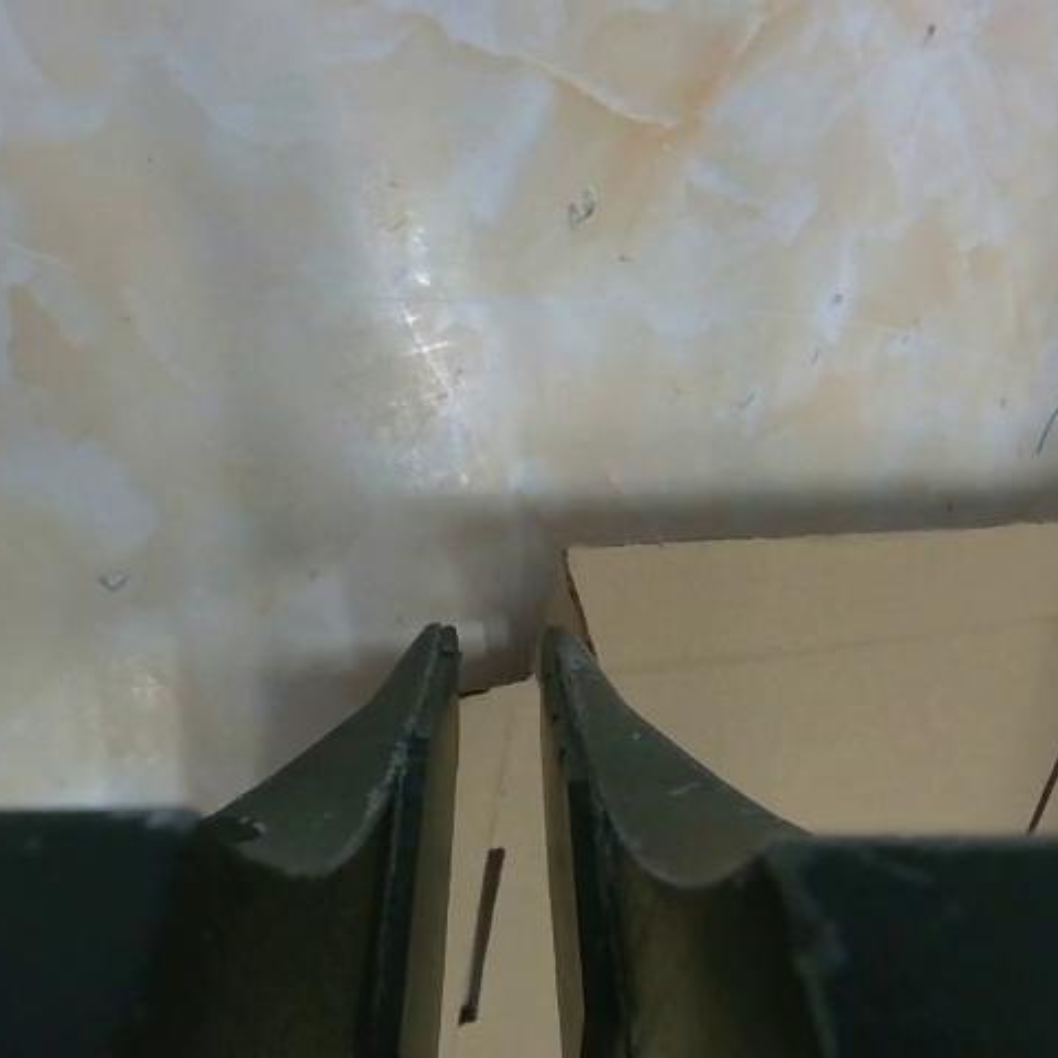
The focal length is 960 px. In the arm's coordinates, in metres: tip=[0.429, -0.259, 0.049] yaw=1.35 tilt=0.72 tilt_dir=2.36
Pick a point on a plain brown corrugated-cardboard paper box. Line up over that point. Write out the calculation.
Plain brown corrugated-cardboard paper box: at (966, 682)
Where the gripper would land: (425, 589)
Gap right in the picture: about 0.151 m
Gap up in the picture: about -0.048 m
Picture right, in the arm's axes = (cos(yaw), sin(yaw)) = (cos(1.35), sin(1.35)) = (0.219, 0.976)
Picture up, in the arm's axes = (-sin(yaw), cos(yaw)) = (-0.976, 0.219)
Move = gap right * picture right + gap up * picture up = 0.151 * (0.219, 0.976) + (-0.048) * (-0.976, 0.219) = (0.080, 0.137) m
Target = tip + move = (0.429, -0.259) + (0.080, 0.137) = (0.509, -0.122) m
Distance to move = sqrt(0.080^2 + 0.137^2) = 0.159 m
Already lined up (within 0.02 m)? 0.159 >= 0.02, so no
